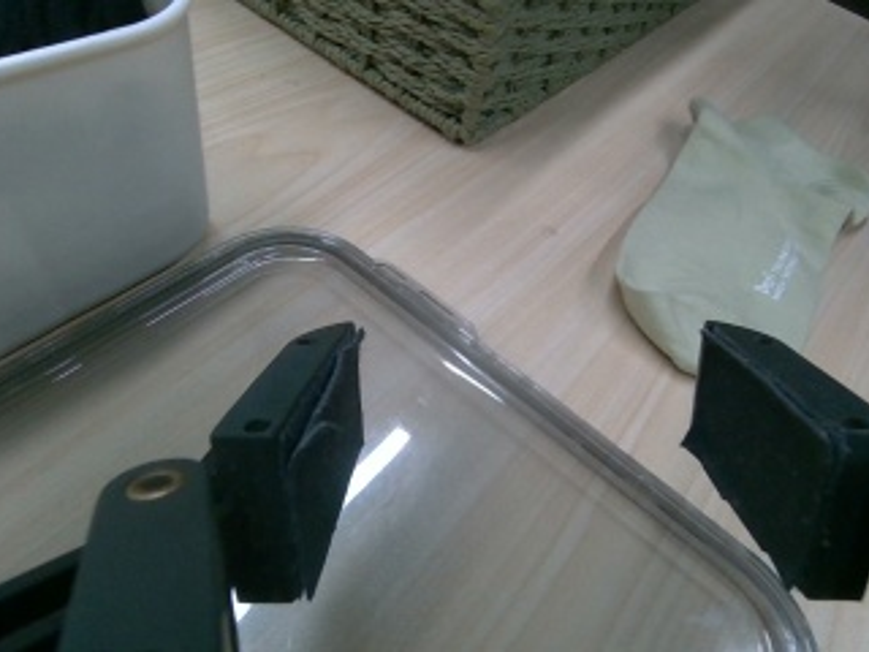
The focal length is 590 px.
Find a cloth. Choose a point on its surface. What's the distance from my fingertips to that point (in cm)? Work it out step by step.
Where the fingertips would meet: pixel (524, 365), depth ≈ 11.4 cm
Cloth: pixel (753, 205), depth ≈ 26.0 cm
Forward = object depth - fingertip depth = 26.0 - 11.4 = 14.6 cm
Right of the fingertips ≈ 11.4 cm
Down from the fingertips ≈ -6.1 cm
Straight-line distance = sqrt(forward^2 + right^2 + down^2) = sqrt(14.6^2 + 11.4^2 + (-6.1)^2) = 19.5 cm
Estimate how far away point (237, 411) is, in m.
0.07
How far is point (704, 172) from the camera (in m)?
0.27
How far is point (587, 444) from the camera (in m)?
0.17
